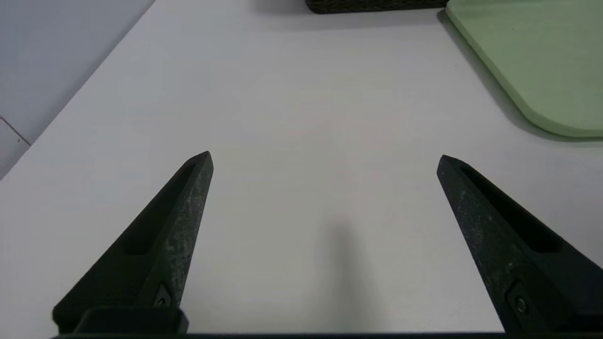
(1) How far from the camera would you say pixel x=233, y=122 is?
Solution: Looking through the camera, pixel x=233, y=122 is about 26.8 cm away.
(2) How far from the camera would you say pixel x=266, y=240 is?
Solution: Looking through the camera, pixel x=266, y=240 is about 19.0 cm away.
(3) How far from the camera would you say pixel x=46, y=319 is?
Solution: Looking through the camera, pixel x=46, y=319 is about 16.6 cm away.
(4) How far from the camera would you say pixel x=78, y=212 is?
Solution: Looking through the camera, pixel x=78, y=212 is about 21.4 cm away.
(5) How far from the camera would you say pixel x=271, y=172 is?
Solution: Looking through the camera, pixel x=271, y=172 is about 22.8 cm away.
